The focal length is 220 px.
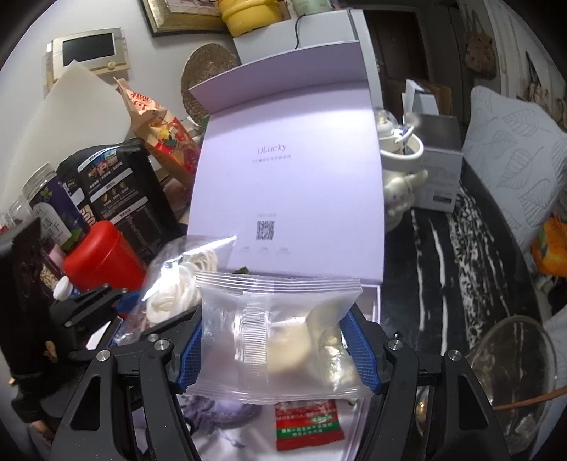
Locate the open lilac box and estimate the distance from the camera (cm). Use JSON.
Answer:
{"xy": [369, 297], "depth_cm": 18.1}

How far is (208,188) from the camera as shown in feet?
0.819

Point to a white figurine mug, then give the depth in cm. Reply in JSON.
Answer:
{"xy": [400, 166], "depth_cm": 18.7}

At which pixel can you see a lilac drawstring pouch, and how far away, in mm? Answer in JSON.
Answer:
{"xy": [220, 411], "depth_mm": 143}

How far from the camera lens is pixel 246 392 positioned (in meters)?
0.098

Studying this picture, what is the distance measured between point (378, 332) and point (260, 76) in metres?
0.276

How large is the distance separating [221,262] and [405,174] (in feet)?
0.688

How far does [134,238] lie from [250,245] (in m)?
0.201

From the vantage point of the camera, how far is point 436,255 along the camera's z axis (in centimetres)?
23.0

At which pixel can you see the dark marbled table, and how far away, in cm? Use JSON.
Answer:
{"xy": [460, 255], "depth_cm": 21.5}

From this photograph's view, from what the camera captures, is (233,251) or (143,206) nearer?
(233,251)

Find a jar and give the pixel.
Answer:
[49,210]

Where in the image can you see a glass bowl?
[513,361]

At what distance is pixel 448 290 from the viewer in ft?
0.632

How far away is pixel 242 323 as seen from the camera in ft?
0.321

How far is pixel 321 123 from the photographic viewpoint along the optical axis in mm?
201

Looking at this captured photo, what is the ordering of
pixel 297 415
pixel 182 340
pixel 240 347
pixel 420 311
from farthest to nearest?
pixel 420 311 > pixel 297 415 > pixel 240 347 > pixel 182 340

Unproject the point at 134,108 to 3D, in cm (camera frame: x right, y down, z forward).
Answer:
(-17.2, -15.8, 18.0)

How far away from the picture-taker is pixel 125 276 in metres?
0.226

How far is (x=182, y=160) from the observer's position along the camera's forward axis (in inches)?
10.35

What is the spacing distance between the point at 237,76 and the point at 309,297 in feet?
0.855

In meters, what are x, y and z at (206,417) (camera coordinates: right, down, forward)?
(-0.066, 0.159, 0.143)

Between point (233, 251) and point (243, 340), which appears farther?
point (233, 251)
